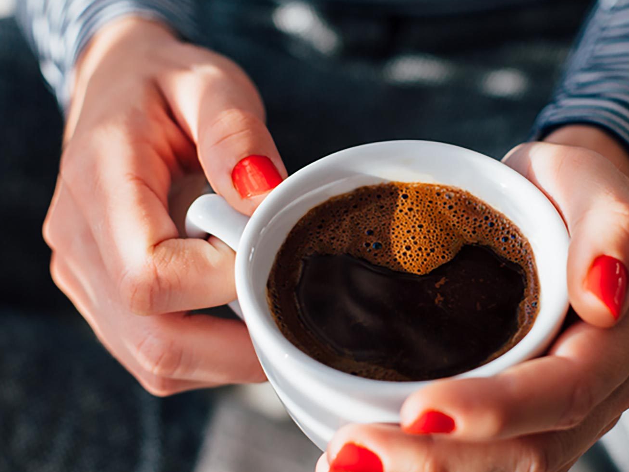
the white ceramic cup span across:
9.2 centimeters
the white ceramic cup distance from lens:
33.0 centimeters
